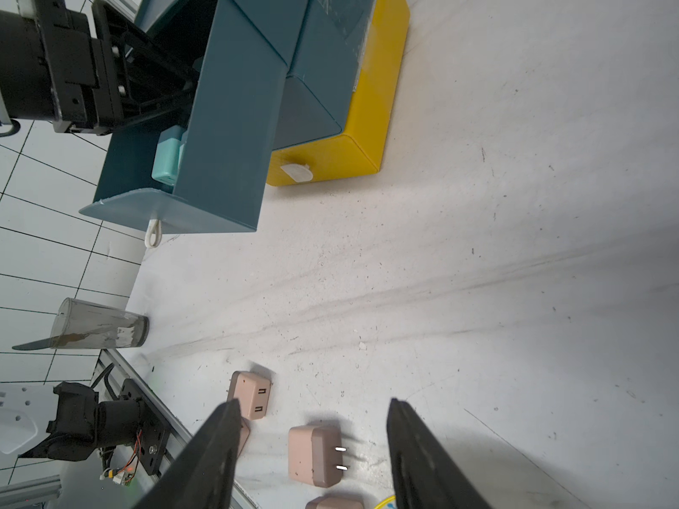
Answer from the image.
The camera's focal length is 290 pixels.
Lining up with the yellow box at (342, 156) — what's the left/right and up/down move for the gripper?

Right by 28 mm, up by 39 mm

What's the approach distance from the fingertips to the yellow box?

254 mm

